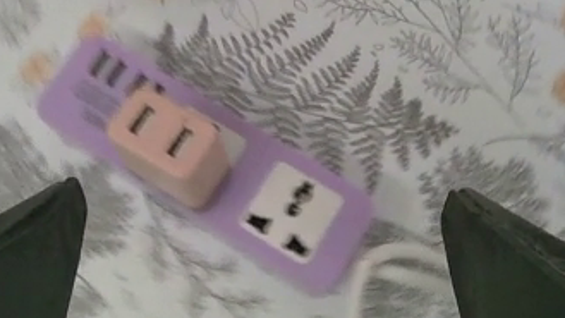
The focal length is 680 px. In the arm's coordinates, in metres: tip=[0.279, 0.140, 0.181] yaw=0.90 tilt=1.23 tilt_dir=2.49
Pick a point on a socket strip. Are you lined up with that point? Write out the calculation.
Socket strip: at (103, 73)
Where the gripper would land if lowered straight down: (281, 279)
Gap right in the picture ≈ -0.083 m
Gap up in the picture ≈ 0.094 m
Picture right, in the arm's axes = (cos(yaw), sin(yaw)) = (cos(0.90), sin(0.90)) = (0.622, 0.783)
Picture up, in the arm's axes = (-sin(yaw), cos(yaw)) = (-0.783, 0.622)
Move = gap right × picture right + gap up × picture up = -0.083 × (0.622, 0.783) + 0.094 × (-0.783, 0.622) = (-0.125, -0.007) m
Target = tip + move = (0.279, 0.140) + (-0.125, -0.007) = (0.154, 0.133) m
Distance to move = √((-0.125)² + (-0.007)²) = 0.125 m
Lined up (within 0.02 m)? 0.125 ≥ 0.02, so no
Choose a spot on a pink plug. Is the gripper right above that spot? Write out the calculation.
Pink plug: at (165, 141)
Where the gripper would land if lowered straight down: (281, 279)
Gap right in the picture ≈ -0.042 m
Gap up in the picture ≈ 0.045 m
Picture right, in the arm's axes = (cos(yaw), sin(yaw)) = (cos(0.90), sin(0.90)) = (0.622, 0.783)
Picture up, in the arm's axes = (-sin(yaw), cos(yaw)) = (-0.783, 0.622)
Move = gap right × picture right + gap up × picture up = -0.042 × (0.622, 0.783) + 0.045 × (-0.783, 0.622) = (-0.061, -0.005) m
Target = tip + move = (0.279, 0.140) + (-0.061, -0.005) = (0.218, 0.135) m
Distance to move = √((-0.061)² + (-0.005)²) = 0.061 m
Lined up (within 0.02 m)? 0.061 ≥ 0.02, so no
